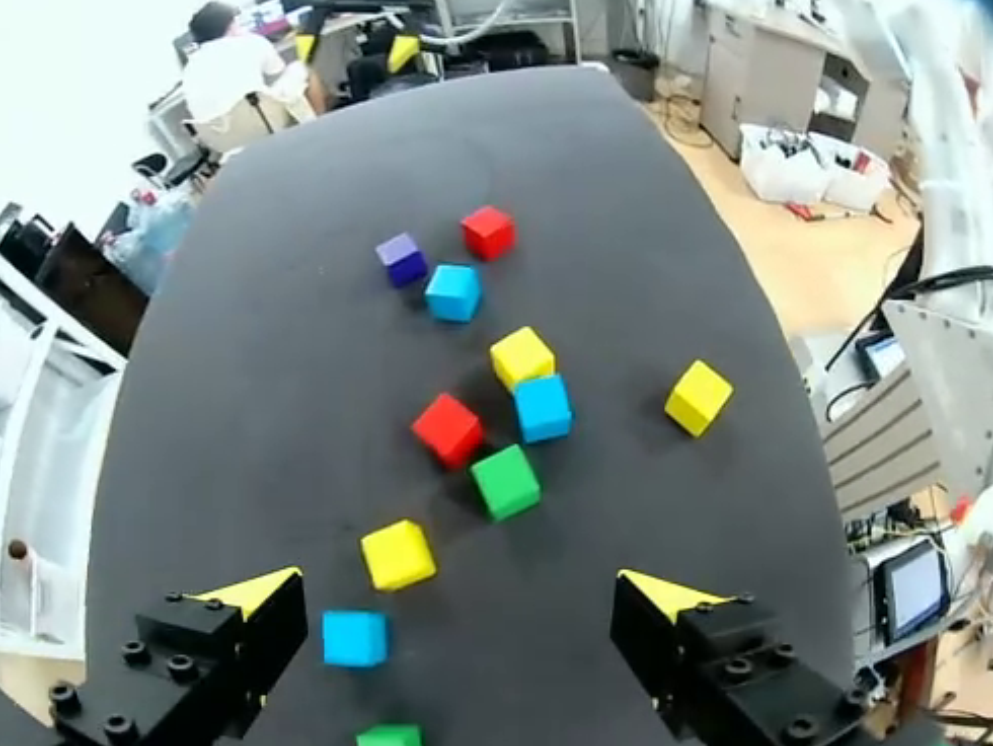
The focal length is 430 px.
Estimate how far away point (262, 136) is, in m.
1.471
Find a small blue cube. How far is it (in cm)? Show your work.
Pixel: (544, 406)
Endpoints: (537, 380), (550, 439)
Size in the image = √((550 − 537)² + (439 − 380)²) = 60 px
Real size ≈ 3.7 cm
Depth = focal length × real size / size in the image = 430 × 3.7 / 60 = 26.5 cm
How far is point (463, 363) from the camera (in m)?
0.313
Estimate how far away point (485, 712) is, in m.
0.216
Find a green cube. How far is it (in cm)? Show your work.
Pixel: (507, 481)
Endpoints: (495, 455), (520, 511)
Size in the image = √((520 − 495)² + (511 − 455)²) = 61 px
Real size ≈ 3.6 cm
Depth = focal length × real size / size in the image = 430 × 3.6 / 61 = 25.4 cm
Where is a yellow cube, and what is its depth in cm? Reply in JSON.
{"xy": [702, 392], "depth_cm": 23.3}
